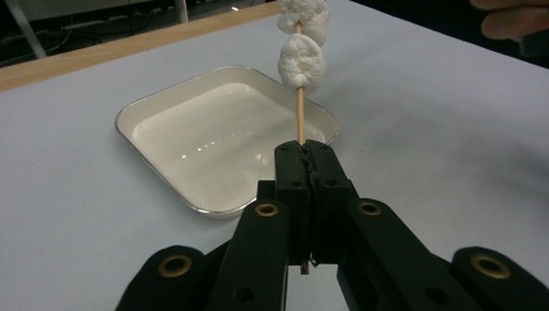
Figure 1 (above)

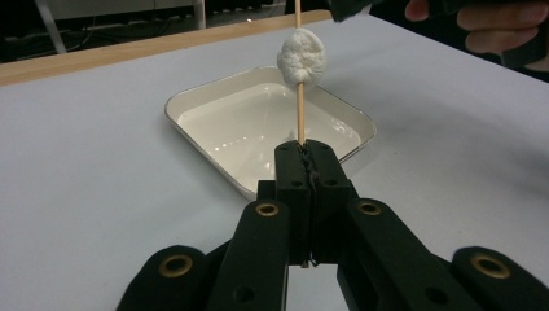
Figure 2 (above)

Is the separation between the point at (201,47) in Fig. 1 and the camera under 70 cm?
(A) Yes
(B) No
A

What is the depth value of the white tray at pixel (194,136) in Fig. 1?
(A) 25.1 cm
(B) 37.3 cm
A

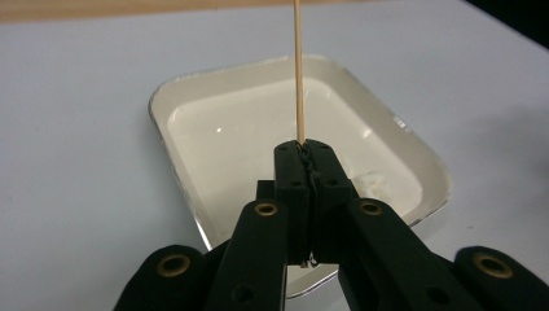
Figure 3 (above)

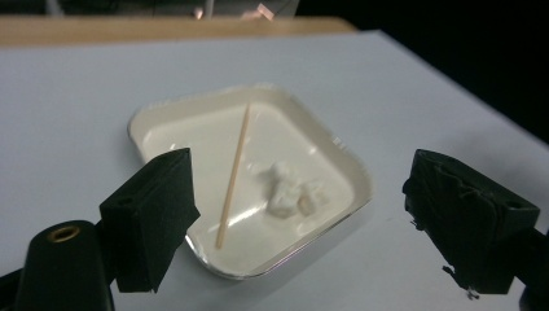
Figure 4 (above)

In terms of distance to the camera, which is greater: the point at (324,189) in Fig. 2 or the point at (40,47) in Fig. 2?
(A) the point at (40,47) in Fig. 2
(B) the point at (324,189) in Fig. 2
A

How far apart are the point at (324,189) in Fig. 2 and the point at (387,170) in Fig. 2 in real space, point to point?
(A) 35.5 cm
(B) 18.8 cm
B

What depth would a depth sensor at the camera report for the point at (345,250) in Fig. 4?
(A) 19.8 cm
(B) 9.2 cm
A

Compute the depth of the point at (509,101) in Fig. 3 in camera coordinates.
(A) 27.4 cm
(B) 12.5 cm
A

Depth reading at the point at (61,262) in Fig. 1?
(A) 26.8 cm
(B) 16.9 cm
B

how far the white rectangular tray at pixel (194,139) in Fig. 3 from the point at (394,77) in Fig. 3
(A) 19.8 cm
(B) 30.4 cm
A

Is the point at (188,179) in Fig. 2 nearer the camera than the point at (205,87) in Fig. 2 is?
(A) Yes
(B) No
A

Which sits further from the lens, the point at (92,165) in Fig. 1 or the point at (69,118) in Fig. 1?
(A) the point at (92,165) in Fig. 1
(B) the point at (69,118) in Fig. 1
B

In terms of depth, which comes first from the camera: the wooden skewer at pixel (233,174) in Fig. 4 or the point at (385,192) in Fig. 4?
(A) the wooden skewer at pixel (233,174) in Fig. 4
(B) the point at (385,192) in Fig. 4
A

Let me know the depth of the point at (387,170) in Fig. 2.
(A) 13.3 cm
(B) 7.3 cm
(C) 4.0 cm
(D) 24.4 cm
D

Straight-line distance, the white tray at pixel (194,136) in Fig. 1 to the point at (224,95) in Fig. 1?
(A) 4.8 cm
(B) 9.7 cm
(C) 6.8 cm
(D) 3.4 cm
C

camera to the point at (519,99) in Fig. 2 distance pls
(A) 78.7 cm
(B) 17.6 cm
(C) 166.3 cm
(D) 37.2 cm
D

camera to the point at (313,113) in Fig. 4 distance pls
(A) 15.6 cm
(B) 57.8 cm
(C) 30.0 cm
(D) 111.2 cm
C

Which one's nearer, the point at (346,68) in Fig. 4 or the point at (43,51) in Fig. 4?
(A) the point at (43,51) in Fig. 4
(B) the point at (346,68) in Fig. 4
A

